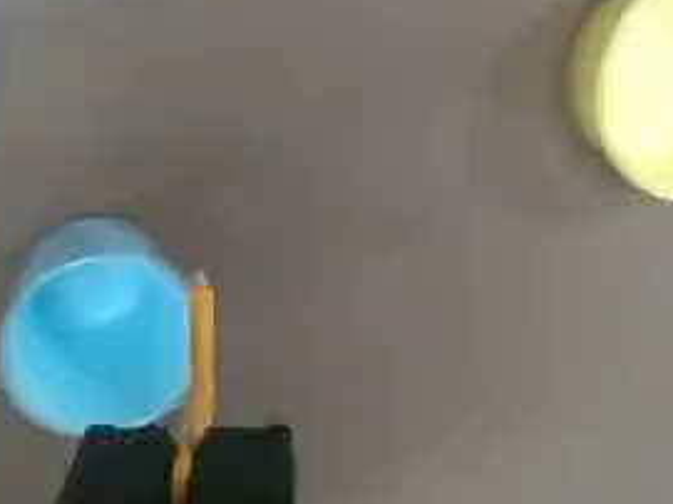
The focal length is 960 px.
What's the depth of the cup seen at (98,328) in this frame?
44.4 cm

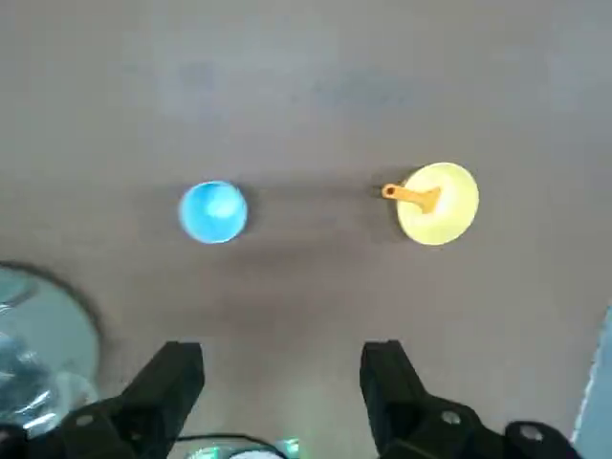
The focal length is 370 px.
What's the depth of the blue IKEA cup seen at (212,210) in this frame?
52.1 cm

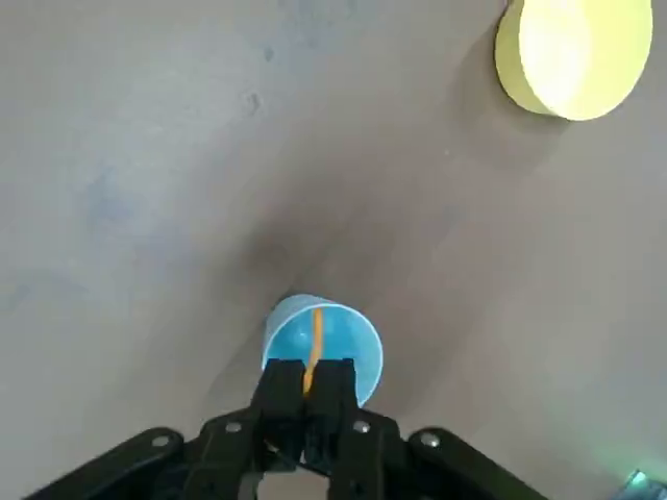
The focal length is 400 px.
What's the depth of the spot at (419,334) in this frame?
35.9 cm

